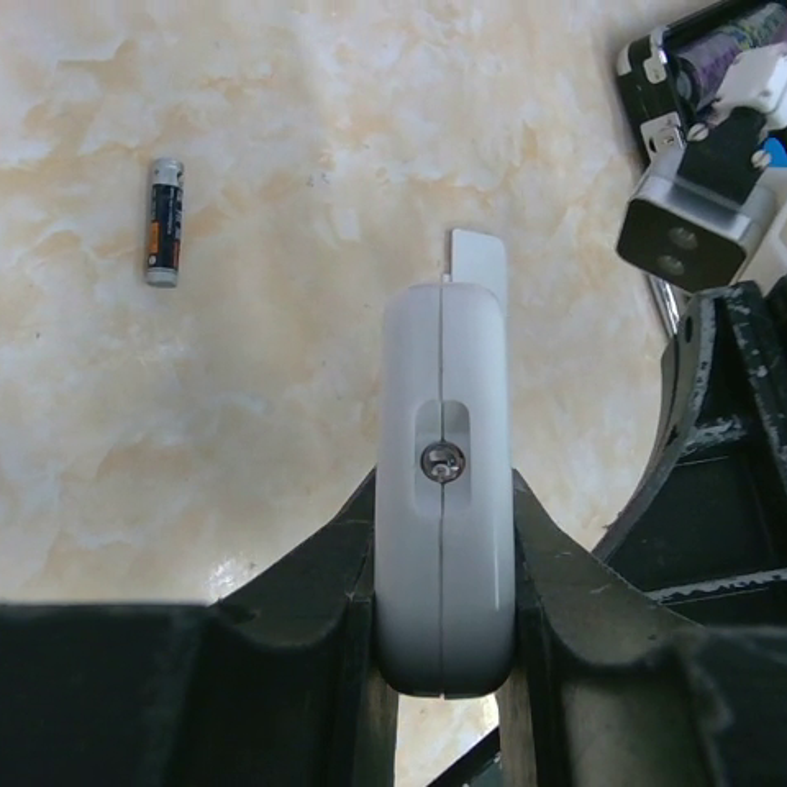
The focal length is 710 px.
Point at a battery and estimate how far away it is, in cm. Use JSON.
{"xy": [166, 181], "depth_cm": 23.6}
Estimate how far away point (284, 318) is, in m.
0.273
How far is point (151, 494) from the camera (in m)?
0.236
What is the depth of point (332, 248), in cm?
28.9
